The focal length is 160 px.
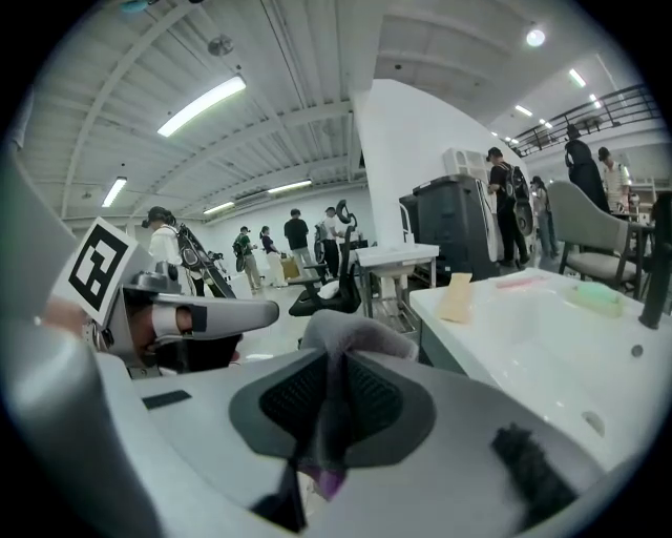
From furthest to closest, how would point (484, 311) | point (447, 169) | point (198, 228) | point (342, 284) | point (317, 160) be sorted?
1. point (198, 228)
2. point (317, 160)
3. point (447, 169)
4. point (342, 284)
5. point (484, 311)

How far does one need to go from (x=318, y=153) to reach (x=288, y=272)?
3100 millimetres

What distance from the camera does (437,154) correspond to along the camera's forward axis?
199.1 cm

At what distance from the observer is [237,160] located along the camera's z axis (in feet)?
7.91

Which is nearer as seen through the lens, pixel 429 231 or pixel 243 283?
pixel 429 231

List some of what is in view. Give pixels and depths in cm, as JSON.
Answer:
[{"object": "grey towel", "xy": [352, 331], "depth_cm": 10.4}]

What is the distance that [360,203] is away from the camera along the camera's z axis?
4365mm

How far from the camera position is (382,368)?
75 mm

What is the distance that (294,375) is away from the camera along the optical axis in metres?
0.07

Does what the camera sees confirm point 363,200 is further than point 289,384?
Yes

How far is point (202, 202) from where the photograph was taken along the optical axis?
343.7cm

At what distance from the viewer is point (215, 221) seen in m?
4.07

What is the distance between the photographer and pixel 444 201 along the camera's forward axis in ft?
3.63

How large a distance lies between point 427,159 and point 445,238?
1.78 m

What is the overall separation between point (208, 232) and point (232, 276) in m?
3.09

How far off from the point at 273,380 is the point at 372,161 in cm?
183.5

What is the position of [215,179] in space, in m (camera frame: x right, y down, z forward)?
(-2.821, -2.095, 2.769)

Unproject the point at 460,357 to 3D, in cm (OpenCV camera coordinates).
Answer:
(14.0, 10.0, 14.2)
